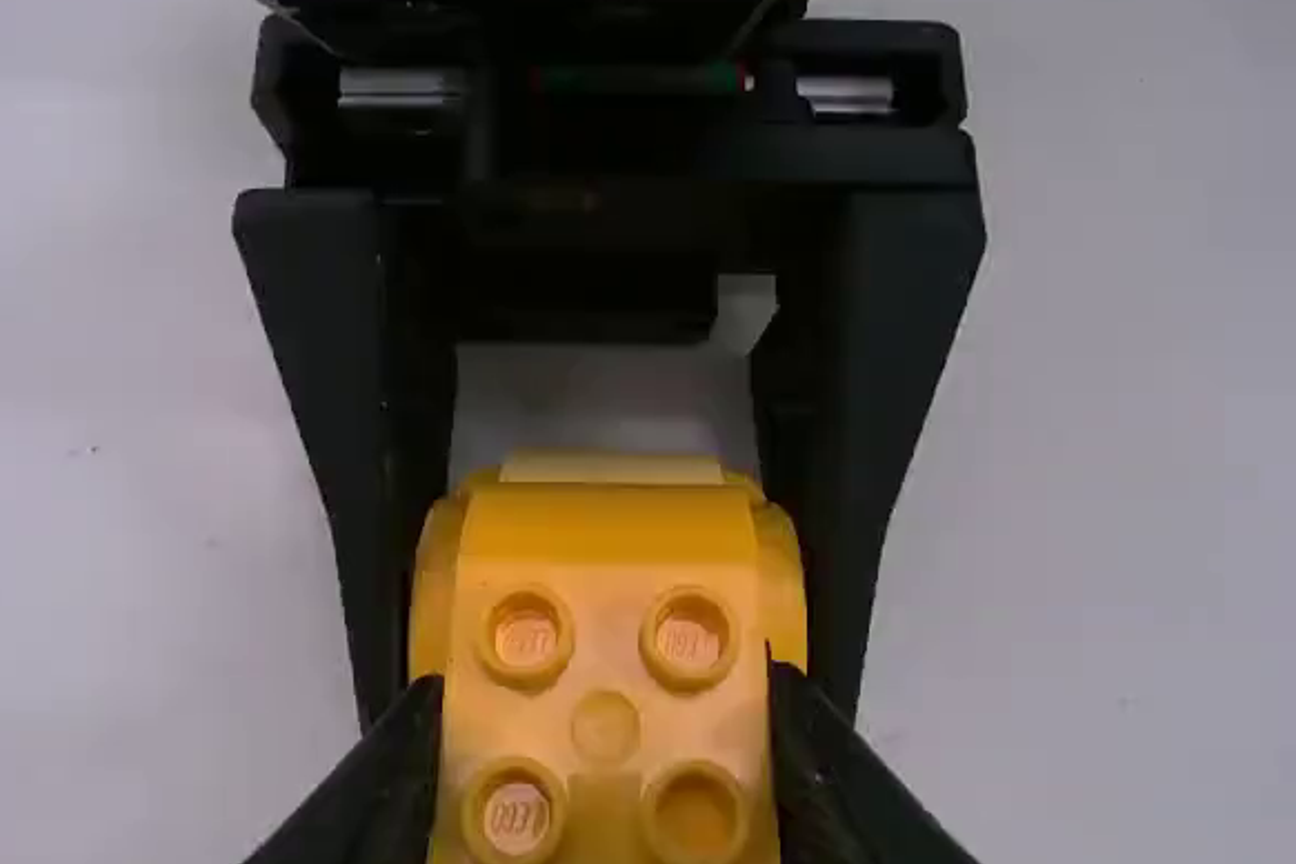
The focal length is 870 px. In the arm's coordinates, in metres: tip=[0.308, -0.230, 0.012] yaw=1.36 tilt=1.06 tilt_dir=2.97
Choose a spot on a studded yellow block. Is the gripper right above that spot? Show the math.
Studded yellow block: pixel (601, 603)
Where the gripper would land: (608, 716)
Error right in the image ≈ -0.001 m
Error up in the image ≈ 0.008 m
Image right, in the arm's axes = (cos(yaw), sin(yaw)) = (cos(1.36), sin(1.36)) = (0.209, 0.978)
Image up, in the arm's axes = (-sin(yaw), cos(yaw)) = (-0.978, 0.209)
Move = error right * image right + error up * image up = -0.001 * (0.209, 0.978) + 0.008 * (-0.978, 0.209) = (-0.008, 0.001) m
Goal = tip + move = (0.308, -0.230) + (-0.008, 0.001) = (0.300, -0.229) m
Distance to move = sqrt((-0.008)^2 + 0.001^2) = 0.008 m
Lined up (within 0.02 m)? 0.008 < 0.02, so yes
